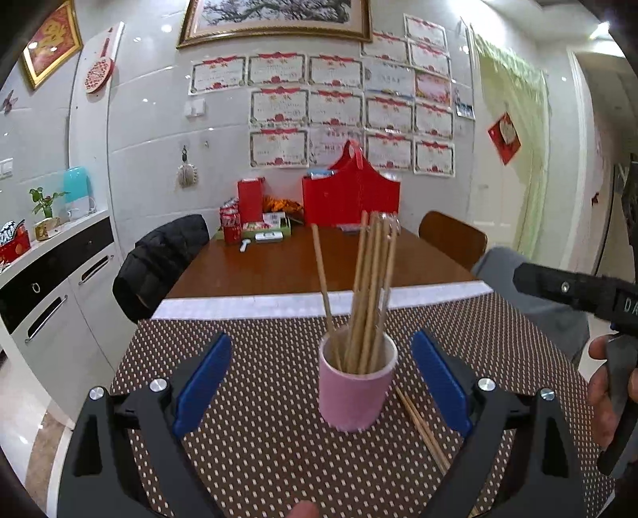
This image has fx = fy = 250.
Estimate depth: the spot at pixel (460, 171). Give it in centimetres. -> 118
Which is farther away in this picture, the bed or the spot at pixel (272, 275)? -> not in view
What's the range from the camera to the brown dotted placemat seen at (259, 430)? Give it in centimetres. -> 24
